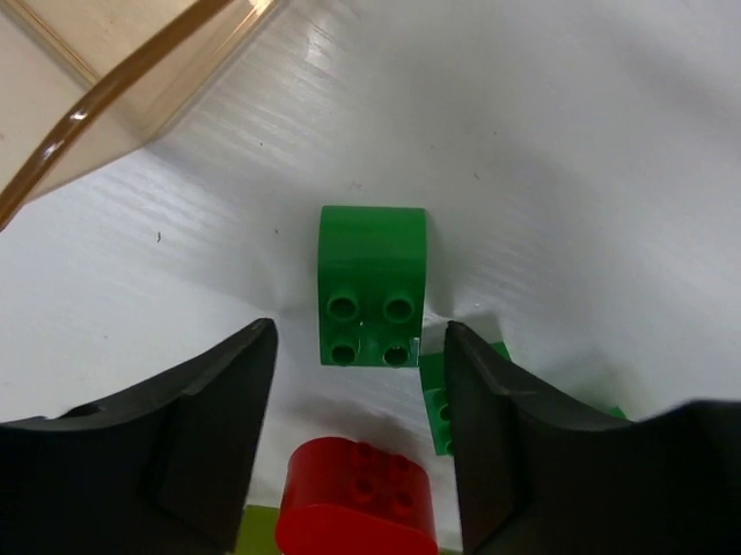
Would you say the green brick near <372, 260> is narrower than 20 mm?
no
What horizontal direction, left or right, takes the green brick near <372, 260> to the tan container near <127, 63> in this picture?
left
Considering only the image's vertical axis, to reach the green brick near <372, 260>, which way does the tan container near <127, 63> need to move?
down
